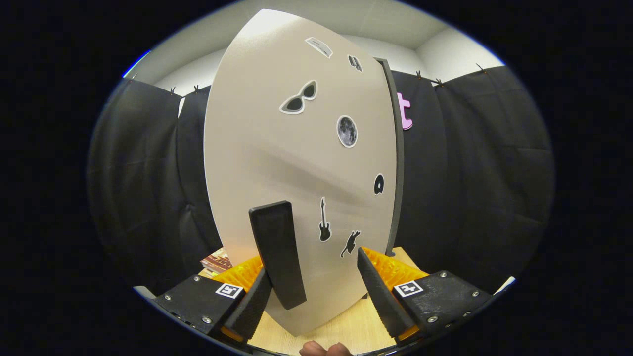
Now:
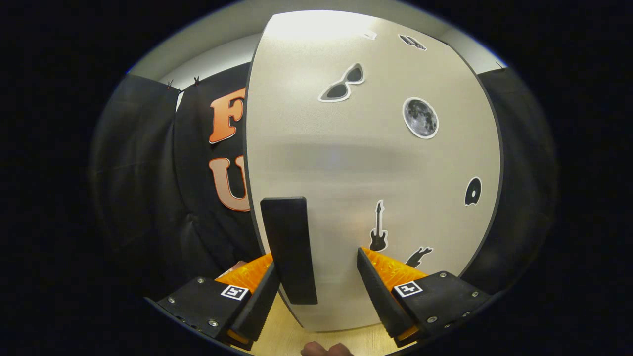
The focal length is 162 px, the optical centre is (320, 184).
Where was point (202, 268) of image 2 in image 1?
[197, 252]
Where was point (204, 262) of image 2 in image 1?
[199, 247]
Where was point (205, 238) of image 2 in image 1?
[200, 226]
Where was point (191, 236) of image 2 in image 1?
[188, 224]
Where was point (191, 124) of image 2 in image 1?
[191, 127]
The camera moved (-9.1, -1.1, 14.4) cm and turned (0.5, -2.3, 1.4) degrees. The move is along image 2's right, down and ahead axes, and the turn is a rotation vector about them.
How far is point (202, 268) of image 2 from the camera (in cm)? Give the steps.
Same point in image 1: (197, 252)
Lens distortion: too large to triangulate
Depth by eye ~ 65.9 cm
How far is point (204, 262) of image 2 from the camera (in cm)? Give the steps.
Same point in image 1: (199, 247)
Lens distortion: too large to triangulate
Depth by eye ~ 68.3 cm
